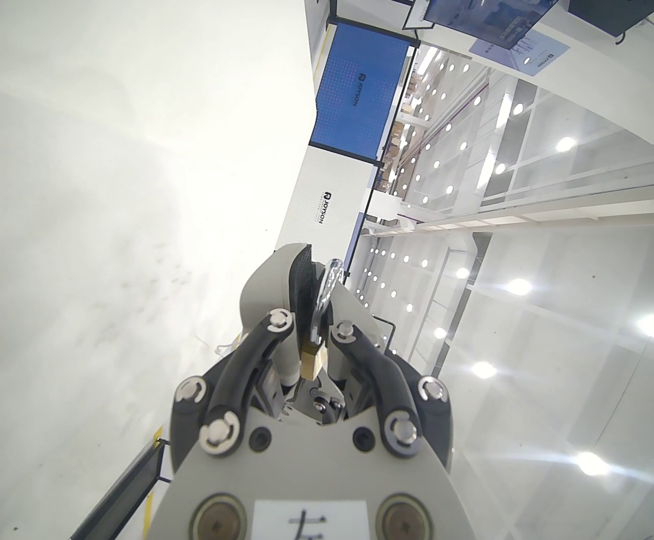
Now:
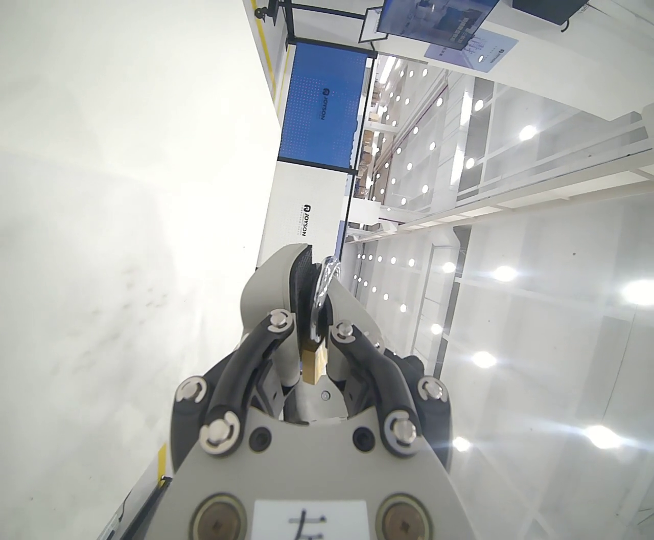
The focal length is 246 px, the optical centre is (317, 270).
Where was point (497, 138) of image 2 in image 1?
[533, 146]
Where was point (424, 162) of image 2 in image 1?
[453, 162]
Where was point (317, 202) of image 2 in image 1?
[338, 191]
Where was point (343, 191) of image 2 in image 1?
[365, 182]
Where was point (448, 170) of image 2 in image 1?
[476, 173]
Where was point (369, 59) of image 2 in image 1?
[410, 48]
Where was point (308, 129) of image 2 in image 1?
[338, 114]
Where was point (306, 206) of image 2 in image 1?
[327, 194]
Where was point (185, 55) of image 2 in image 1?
[238, 25]
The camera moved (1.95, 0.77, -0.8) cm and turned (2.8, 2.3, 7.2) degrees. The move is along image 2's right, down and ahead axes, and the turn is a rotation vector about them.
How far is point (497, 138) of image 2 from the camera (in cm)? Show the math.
Same point in image 1: (533, 146)
Lens distortion: too large to triangulate
Depth ≈ 404.4 cm
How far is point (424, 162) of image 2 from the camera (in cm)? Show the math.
Same point in image 1: (453, 162)
Lens distortion: small
With the camera's turn undone = (453, 162) rotated by (-2.8, -2.3, -7.2) degrees = (425, 163)
Parallax in x = 425 − 424 = 1 px, too small to triangulate
Depth ≈ 563.3 cm
